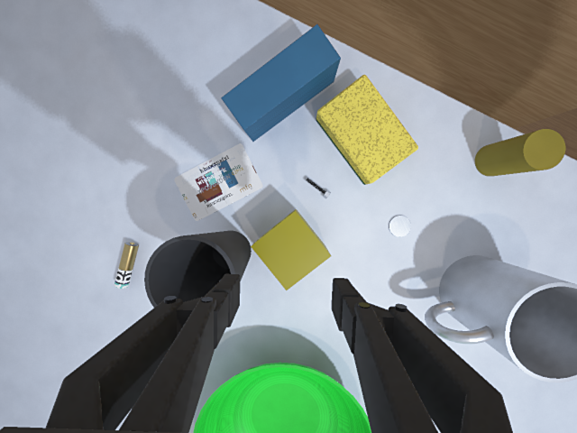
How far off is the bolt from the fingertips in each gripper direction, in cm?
3.4 centimeters right; 5.8 centimeters up; 14.1 centimeters forward
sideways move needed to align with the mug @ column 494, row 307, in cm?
16.6 centimeters right
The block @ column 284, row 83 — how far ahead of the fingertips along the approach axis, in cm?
10.2 centimeters
